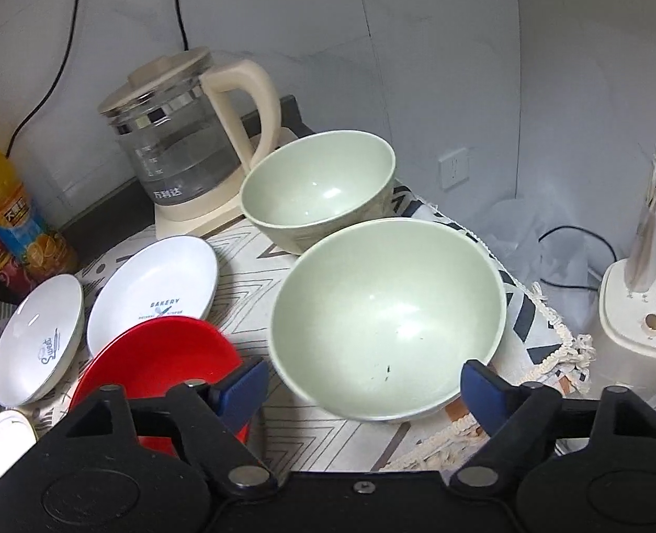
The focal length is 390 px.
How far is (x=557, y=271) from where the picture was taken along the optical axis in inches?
32.91

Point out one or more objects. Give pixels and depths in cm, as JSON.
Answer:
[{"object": "straw holder", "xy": [651, 302], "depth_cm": 47.9}]

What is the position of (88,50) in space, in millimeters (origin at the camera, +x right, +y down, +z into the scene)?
(-340, -296, 407)

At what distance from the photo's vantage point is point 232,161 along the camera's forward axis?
0.434 metres

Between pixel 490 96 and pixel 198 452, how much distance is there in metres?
0.906

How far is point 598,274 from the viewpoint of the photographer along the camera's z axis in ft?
2.632

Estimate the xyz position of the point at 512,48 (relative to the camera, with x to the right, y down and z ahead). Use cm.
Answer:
(40.1, -49.5, 71.0)

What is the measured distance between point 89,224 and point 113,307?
22.6 centimetres

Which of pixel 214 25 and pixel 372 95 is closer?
pixel 214 25

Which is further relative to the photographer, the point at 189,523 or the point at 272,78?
the point at 272,78

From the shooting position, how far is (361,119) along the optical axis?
0.680 metres

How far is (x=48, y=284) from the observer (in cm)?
45.1

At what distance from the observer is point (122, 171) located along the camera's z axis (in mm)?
543

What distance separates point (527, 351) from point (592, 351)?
0.067 meters

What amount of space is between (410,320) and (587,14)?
0.697m

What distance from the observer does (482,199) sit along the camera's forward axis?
96.3 cm

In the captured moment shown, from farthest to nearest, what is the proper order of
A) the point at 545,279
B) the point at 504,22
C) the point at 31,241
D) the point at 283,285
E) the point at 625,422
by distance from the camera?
the point at 545,279
the point at 504,22
the point at 31,241
the point at 283,285
the point at 625,422

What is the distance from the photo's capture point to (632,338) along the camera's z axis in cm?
46.0
